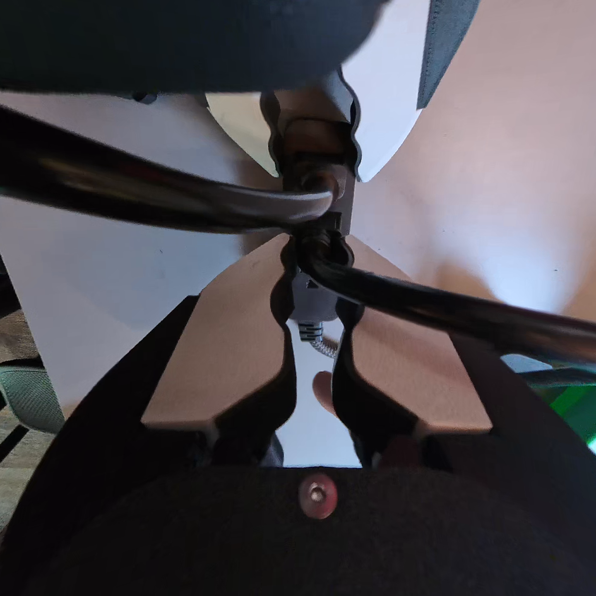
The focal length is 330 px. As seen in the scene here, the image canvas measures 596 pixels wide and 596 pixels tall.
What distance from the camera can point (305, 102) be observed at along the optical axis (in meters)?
0.167

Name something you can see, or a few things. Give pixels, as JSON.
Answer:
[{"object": "braided cable", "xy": [323, 344]}]

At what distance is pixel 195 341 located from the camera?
84 mm

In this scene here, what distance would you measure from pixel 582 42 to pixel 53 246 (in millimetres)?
326

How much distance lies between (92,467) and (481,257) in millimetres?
221

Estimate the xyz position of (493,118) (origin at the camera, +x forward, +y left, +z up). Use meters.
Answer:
(0.166, -0.107, 0.099)

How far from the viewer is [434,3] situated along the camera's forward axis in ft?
0.262

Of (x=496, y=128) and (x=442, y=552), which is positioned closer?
(x=442, y=552)

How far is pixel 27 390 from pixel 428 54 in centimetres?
45.8

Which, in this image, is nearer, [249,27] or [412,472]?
[249,27]

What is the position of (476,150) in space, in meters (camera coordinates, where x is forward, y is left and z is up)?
(0.176, -0.102, 0.085)

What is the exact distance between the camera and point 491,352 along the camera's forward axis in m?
0.077

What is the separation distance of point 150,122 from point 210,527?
0.647ft

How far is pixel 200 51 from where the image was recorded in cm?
3.0

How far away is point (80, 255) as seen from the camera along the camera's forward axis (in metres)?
0.229

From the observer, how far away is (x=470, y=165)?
0.180 metres

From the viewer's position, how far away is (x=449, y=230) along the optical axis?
7.94 inches

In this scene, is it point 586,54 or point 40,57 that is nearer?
point 40,57
